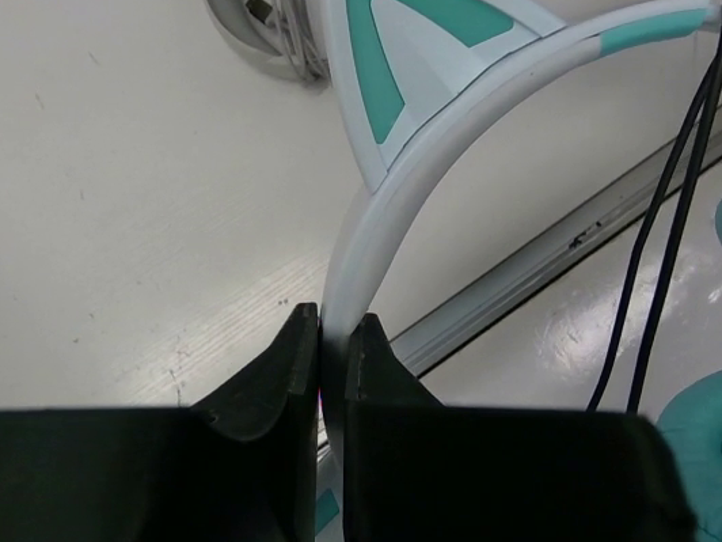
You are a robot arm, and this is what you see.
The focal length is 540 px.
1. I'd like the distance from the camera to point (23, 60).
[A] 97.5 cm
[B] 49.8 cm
[B] 49.8 cm
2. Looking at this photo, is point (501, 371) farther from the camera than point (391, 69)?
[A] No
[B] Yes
[B] Yes
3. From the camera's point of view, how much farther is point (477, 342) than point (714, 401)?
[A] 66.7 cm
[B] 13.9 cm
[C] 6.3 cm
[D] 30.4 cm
[D] 30.4 cm
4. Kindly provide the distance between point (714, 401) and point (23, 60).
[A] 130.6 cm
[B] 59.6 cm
[B] 59.6 cm
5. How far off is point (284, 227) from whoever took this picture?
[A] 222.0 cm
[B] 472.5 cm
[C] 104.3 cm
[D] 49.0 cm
[D] 49.0 cm
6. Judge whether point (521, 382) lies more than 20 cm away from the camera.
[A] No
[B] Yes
[B] Yes
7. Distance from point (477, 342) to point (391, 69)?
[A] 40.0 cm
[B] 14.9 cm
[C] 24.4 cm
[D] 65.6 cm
[A] 40.0 cm
